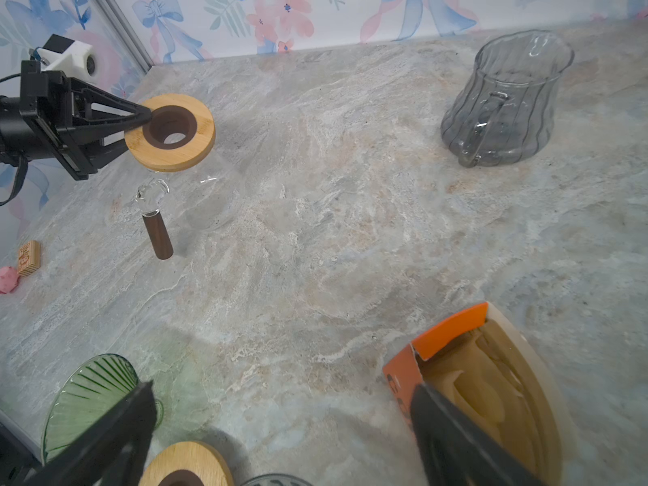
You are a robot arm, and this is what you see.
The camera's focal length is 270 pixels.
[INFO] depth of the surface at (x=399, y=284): 30.7 cm
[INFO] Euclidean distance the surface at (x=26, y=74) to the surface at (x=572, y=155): 56.6 cm
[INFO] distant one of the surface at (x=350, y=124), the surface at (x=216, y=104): the surface at (x=216, y=104)
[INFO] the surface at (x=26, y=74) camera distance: 21.3 cm
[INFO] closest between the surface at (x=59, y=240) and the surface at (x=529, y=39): the surface at (x=529, y=39)
